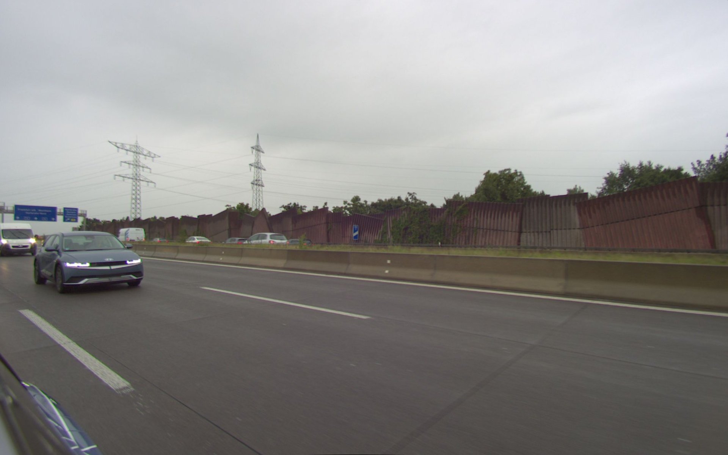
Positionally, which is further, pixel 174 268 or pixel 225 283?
pixel 174 268

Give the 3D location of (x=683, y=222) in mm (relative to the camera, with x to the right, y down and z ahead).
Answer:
(20405, -237, 23706)

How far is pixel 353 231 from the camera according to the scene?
1596 inches

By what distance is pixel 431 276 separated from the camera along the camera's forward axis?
11142 millimetres

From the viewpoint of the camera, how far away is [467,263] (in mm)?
10541

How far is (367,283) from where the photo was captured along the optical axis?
441 inches

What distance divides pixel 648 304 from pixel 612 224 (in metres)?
22.0

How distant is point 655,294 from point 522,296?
2494 mm

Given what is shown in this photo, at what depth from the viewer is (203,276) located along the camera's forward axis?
530 inches

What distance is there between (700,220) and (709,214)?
0.55 m

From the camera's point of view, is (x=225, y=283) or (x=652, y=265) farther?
(x=225, y=283)

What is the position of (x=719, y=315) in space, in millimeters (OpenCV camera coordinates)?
(6400, 1541, 6701)

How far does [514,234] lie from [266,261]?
844 inches

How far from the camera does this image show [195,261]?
2077cm

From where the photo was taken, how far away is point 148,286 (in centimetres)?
1100

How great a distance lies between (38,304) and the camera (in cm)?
822

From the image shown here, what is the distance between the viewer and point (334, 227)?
1731 inches

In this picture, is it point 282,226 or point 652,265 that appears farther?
point 282,226

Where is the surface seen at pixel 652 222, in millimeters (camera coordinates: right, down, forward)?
(19220, -231, 24726)

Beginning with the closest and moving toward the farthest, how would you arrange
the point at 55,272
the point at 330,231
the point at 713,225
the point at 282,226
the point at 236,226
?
the point at 55,272 < the point at 713,225 < the point at 330,231 < the point at 282,226 < the point at 236,226

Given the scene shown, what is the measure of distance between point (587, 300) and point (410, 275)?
483 cm

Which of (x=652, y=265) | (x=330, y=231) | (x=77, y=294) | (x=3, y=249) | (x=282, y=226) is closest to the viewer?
(x=652, y=265)

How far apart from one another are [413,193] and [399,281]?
36.2 metres
